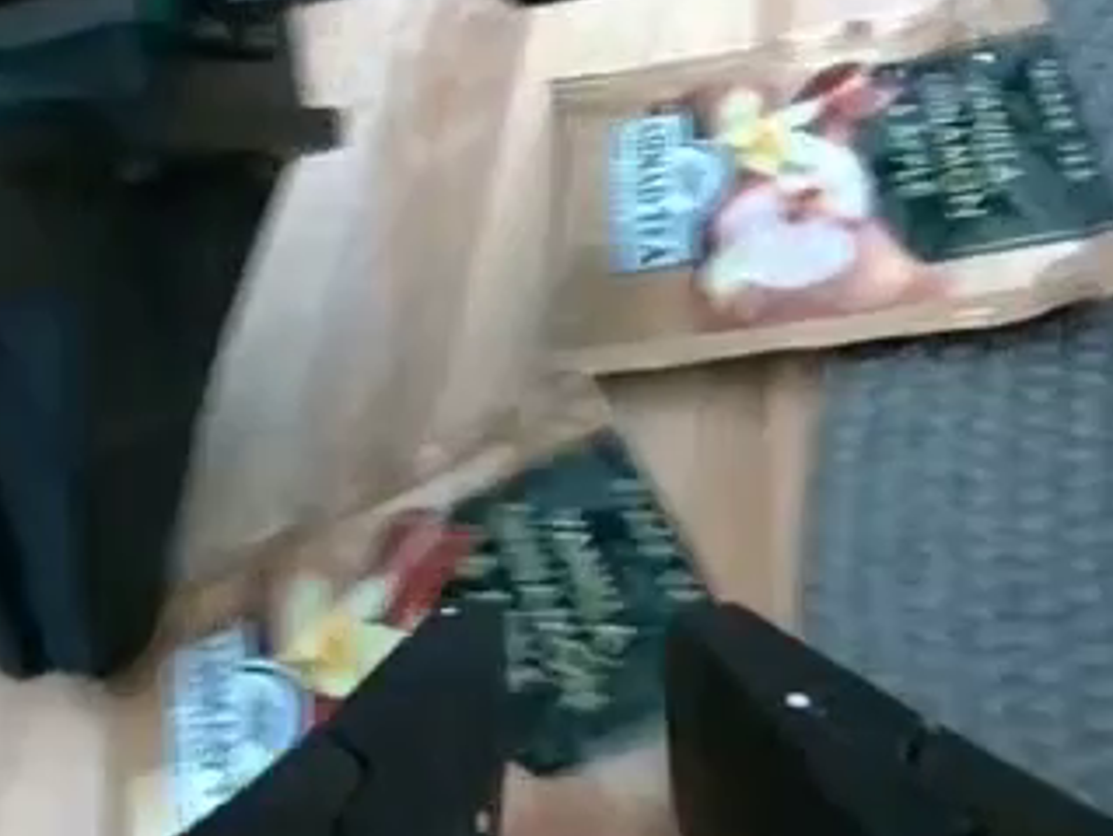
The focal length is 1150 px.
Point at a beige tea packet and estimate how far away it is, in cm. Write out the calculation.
Position in the image: (831, 187)
Endpoints: (563, 251), (1089, 136)
Size in pixels = sqrt((1089 - 563)^2 + (251 - 136)^2) = 538 px
Real size ≈ 7.4 cm
Depth = focal length * real size / size in pixels = 1150 * 7.4 / 538 = 15.8 cm
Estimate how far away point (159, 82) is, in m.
0.125
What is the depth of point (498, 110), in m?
0.198
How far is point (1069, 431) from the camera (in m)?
0.133
